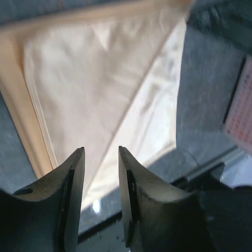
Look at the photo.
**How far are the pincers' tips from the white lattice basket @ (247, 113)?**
415 millimeters

